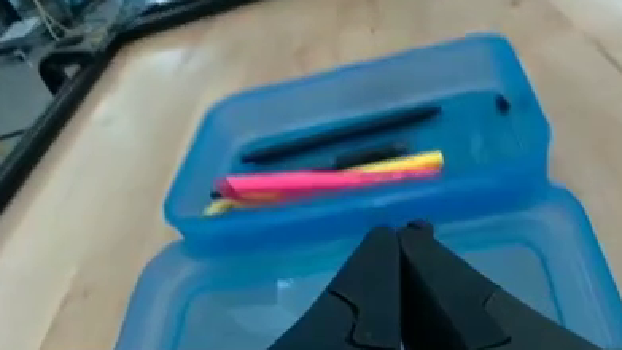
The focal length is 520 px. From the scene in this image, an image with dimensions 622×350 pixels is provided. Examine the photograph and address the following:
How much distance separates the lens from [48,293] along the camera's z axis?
0.348 m

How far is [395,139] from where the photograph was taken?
1.126ft

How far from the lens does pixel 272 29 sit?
1.901 feet

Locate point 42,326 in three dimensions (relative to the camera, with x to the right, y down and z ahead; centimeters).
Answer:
(-16.3, 9.2, 32.5)

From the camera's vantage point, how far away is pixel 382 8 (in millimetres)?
525

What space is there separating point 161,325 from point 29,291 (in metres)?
0.138

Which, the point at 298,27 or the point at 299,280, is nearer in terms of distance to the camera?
the point at 299,280

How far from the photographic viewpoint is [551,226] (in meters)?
0.237

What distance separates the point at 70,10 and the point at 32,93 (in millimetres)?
877

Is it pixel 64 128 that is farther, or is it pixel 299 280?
pixel 64 128

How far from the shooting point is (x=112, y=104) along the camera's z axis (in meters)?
0.559

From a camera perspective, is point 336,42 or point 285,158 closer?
point 285,158

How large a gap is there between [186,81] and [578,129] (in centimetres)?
38.2

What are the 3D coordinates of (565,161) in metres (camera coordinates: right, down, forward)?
(0.144, -0.008, 0.282)

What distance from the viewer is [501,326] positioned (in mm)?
64

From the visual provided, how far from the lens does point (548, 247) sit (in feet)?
0.770

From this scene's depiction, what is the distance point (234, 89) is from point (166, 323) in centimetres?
26.5

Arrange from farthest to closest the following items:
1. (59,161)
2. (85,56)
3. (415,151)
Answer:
(85,56) → (59,161) → (415,151)

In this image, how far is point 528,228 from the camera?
0.245 metres

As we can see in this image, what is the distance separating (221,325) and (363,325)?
22.1 centimetres

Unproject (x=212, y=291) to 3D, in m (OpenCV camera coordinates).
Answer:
(-0.054, 0.064, 0.290)

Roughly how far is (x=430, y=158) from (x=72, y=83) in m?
0.472

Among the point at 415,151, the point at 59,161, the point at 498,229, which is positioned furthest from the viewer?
the point at 59,161
